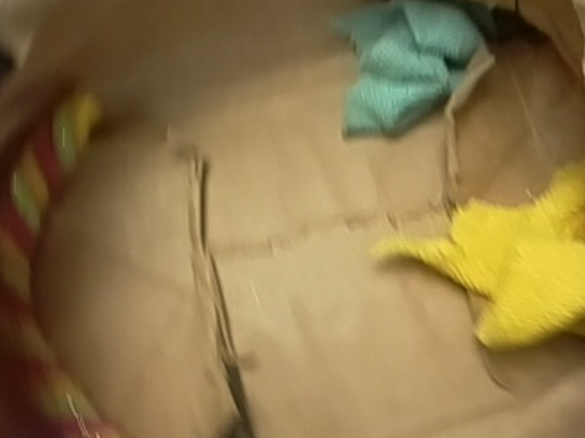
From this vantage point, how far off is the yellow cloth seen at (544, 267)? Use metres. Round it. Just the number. 0.19
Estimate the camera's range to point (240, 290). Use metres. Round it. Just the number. 0.25
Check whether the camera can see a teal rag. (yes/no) Yes
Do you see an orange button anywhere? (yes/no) No
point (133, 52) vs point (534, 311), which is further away point (133, 52)
